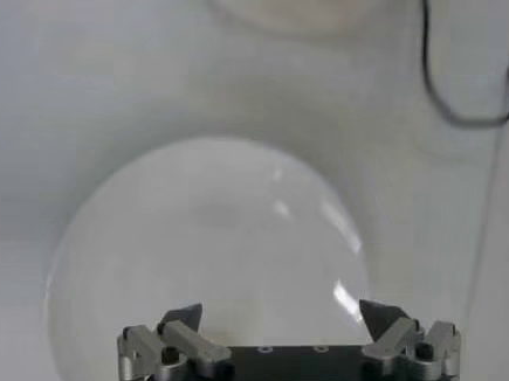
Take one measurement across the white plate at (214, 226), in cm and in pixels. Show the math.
Physical span ≈ 30.2 cm
Opposite edges: (48, 323), (347, 214)
Apparent span = sqrt((347 - 48)^2 + (323 - 214)^2) = 318 px
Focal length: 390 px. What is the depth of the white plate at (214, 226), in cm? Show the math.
Distance from the camera = focal length * physical span / apparent span = 390 * 30.2 / 318 = 37.0 cm
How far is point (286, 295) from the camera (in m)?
0.412
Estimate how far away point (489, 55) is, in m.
0.492
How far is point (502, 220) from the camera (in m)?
0.507
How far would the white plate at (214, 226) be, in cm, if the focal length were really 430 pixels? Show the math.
Distance from the camera = focal length * physical span / apparent span = 430 * 30.2 / 318 = 40.8 cm
